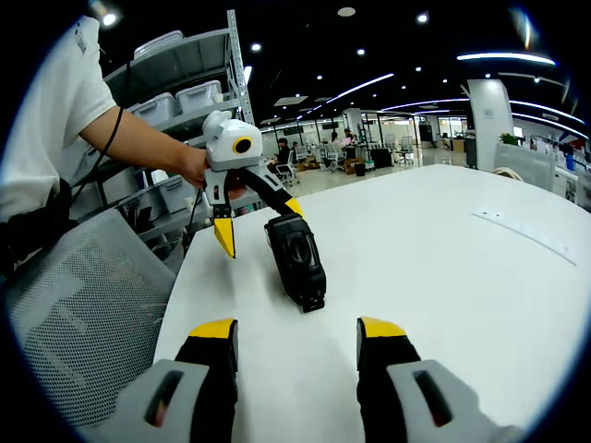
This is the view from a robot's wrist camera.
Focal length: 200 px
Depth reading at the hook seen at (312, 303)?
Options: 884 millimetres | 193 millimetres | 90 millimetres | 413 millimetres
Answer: 193 millimetres
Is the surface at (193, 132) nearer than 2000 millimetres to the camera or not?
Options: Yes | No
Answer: Yes
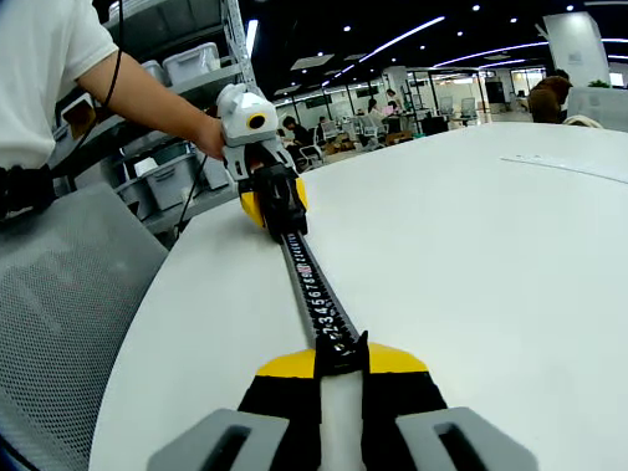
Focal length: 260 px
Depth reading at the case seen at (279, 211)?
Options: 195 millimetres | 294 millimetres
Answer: 294 millimetres
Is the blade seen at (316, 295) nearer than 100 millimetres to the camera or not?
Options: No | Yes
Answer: No
